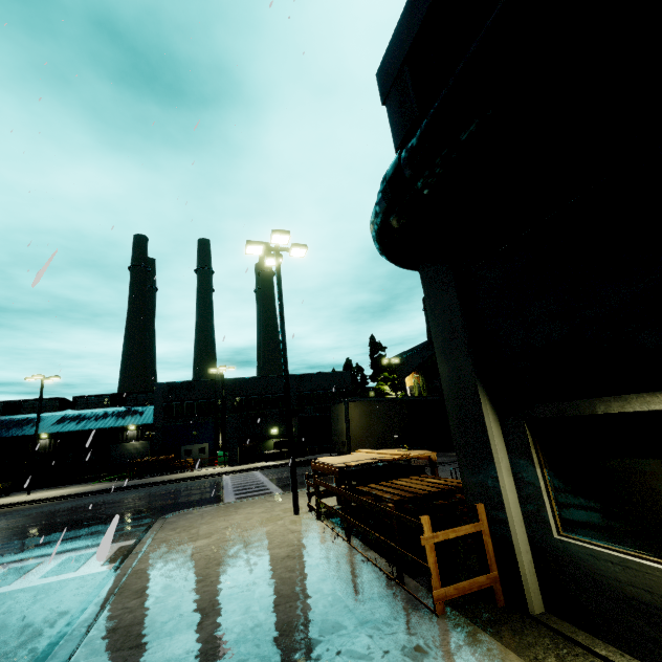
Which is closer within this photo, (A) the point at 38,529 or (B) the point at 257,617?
(B) the point at 257,617

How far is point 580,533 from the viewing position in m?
4.16

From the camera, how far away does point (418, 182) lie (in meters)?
5.16

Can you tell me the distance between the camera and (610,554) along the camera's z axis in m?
3.73

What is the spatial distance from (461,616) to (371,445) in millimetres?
13101

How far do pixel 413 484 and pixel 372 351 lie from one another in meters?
37.2

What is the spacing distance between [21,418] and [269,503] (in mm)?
44953

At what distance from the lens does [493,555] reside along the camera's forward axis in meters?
5.03

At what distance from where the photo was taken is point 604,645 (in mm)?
3757

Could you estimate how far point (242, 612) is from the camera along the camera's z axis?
17.2ft

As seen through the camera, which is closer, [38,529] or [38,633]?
[38,633]

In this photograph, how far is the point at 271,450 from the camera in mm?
33900

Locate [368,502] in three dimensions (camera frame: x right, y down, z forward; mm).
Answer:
(736, 3394, 6603)

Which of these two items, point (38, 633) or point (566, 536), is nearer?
point (566, 536)

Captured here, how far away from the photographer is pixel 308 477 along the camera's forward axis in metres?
11.4

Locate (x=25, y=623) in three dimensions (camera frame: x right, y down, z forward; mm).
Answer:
(-5719, 5500, 6289)

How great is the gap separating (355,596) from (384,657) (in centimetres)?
153

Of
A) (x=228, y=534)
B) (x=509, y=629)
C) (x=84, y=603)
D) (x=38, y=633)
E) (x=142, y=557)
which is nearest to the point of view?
(x=509, y=629)

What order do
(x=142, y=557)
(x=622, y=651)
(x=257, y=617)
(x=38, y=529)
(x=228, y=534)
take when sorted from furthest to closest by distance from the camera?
(x=38, y=529) → (x=228, y=534) → (x=142, y=557) → (x=257, y=617) → (x=622, y=651)

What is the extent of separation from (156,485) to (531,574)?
94.2 feet

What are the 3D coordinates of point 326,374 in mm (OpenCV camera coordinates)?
(-641, 6183, 46864)

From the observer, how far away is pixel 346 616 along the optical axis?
479cm

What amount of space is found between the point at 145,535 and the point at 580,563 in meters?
11.5
